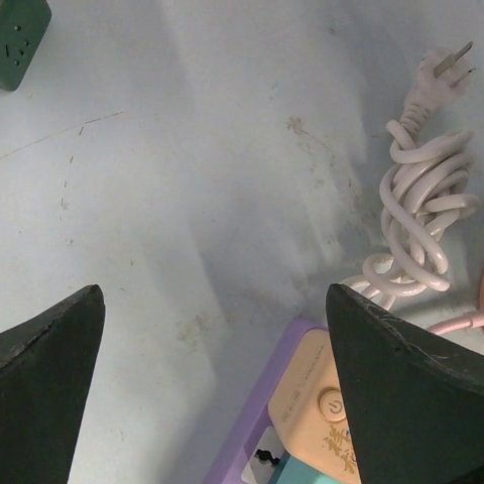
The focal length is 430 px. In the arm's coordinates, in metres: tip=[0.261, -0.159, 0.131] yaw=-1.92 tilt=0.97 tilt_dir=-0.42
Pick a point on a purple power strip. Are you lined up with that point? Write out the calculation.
Purple power strip: pixel (252, 422)
Going straight down, the gripper lands at: (196, 287)
Gap right in the image ≈ 0.035 m
Gap up in the image ≈ -0.084 m
Image right, in the arm's axes = (cos(yaw), sin(yaw)) = (cos(-1.92), sin(-1.92)) = (-0.342, -0.940)
Image up, in the arm's axes = (-sin(yaw), cos(yaw)) = (0.940, -0.342)
Move = gap right × image right + gap up × image up = 0.035 × (-0.342, -0.940) + (-0.084) × (0.940, -0.342) = (-0.091, -0.004) m
Target = tip + move = (0.261, -0.159) + (-0.091, -0.004) = (0.170, -0.163) m
Length of the move = √((-0.091)² + (-0.004)²) = 0.091 m
Lined up (within 0.02 m)? 0.091 ≥ 0.02, so no
